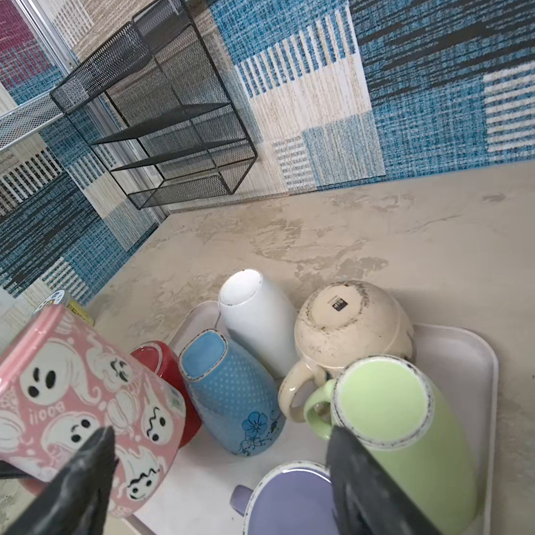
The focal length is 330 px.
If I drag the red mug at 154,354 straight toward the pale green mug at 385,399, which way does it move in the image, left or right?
right

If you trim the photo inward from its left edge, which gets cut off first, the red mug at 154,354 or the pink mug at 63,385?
the pink mug

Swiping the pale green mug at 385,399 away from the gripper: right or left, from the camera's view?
right

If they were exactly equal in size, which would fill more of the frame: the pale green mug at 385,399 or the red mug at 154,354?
the pale green mug

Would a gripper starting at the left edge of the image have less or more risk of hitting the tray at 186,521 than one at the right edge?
more

